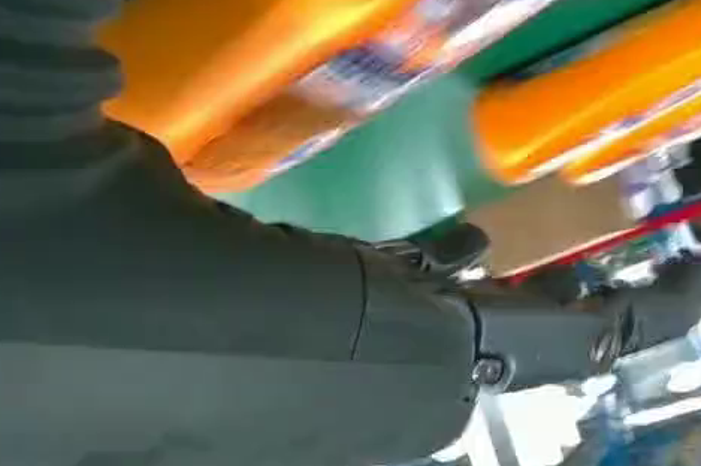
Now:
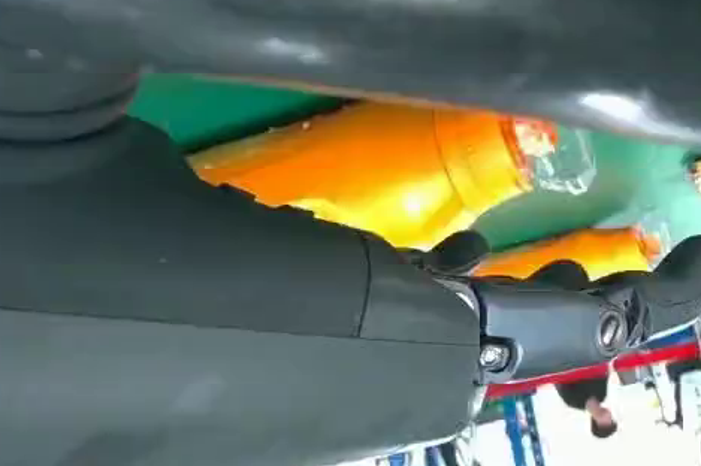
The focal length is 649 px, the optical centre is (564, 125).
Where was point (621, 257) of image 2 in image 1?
out of view
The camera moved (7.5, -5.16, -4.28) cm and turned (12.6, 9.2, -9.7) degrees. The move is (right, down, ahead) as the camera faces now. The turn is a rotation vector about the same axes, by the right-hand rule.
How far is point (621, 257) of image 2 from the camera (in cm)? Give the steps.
In image 1: out of view, so can't triangulate
Depth by eye ≈ 59.9 cm
